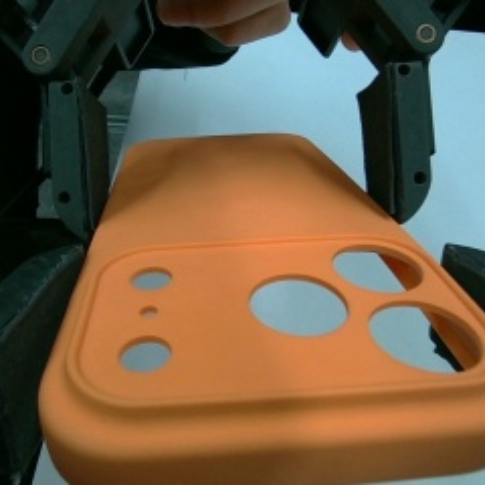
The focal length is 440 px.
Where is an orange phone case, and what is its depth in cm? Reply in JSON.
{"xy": [261, 405], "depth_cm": 5.6}
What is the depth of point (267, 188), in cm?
11.6
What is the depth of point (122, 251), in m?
0.087
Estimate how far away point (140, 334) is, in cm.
6.6
